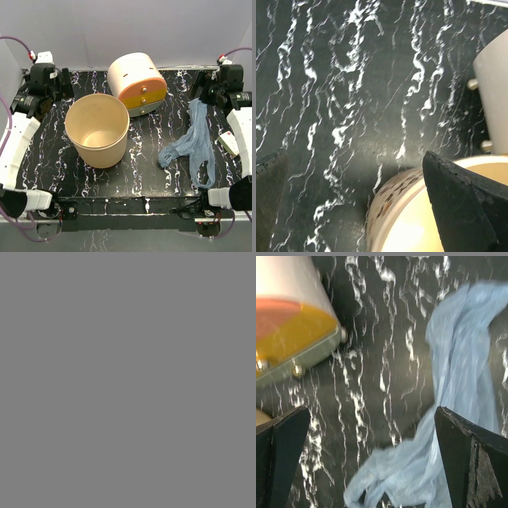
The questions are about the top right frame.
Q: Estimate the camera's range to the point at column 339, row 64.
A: roughly 46.0 cm
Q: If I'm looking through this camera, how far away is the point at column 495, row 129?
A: roughly 36.5 cm
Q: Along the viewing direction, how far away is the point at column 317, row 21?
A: roughly 46.9 cm
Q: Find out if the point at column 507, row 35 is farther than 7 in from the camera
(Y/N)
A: Y
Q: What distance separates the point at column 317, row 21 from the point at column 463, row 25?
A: roughly 31.3 cm
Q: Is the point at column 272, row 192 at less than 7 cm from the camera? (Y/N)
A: N
